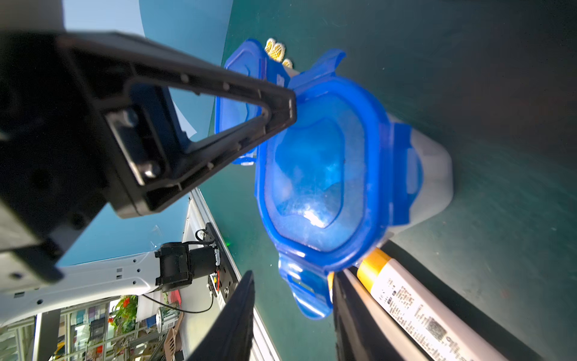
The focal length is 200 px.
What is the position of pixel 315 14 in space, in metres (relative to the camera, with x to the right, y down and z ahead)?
(0.040, -0.216, 0.305)

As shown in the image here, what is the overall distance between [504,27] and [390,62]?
83 millimetres

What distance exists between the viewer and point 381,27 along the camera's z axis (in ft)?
0.736

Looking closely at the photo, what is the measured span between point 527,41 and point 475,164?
3.36 inches

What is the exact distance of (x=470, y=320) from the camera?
0.157 meters

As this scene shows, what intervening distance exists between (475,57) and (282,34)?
0.974 feet

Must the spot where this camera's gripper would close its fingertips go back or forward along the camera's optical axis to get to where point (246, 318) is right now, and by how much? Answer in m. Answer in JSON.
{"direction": "back", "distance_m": 0.018}

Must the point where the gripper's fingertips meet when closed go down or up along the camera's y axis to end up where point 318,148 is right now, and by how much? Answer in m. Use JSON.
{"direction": "up", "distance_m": 0.060}

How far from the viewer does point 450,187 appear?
16.4 centimetres

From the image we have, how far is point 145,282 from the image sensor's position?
0.384 meters

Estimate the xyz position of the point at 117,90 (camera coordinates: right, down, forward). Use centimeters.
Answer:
(-5.6, -2.4, 6.6)

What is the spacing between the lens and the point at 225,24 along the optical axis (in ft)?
1.868

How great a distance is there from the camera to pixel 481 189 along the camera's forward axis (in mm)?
156

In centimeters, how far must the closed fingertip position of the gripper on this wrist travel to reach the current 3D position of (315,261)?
1.6

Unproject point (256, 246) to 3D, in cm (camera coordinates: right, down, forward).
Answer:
(-6.3, 13.8, 39.1)

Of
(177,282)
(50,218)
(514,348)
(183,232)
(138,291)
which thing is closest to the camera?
(50,218)

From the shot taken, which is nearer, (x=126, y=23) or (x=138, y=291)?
(x=138, y=291)

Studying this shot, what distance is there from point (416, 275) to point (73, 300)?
49.5 centimetres

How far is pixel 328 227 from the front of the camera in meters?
0.095

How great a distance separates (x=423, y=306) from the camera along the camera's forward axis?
16.1 centimetres

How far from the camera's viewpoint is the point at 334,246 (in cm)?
9.2

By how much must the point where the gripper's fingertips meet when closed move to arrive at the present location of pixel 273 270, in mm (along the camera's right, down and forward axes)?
(-27, 110, 250)

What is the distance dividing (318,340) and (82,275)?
0.391 metres

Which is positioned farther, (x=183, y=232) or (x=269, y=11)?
(x=183, y=232)

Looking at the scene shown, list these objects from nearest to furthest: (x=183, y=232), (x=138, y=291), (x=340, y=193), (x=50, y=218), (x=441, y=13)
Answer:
1. (x=50, y=218)
2. (x=340, y=193)
3. (x=441, y=13)
4. (x=138, y=291)
5. (x=183, y=232)

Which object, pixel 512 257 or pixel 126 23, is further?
pixel 126 23

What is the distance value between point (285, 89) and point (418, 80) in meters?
0.170
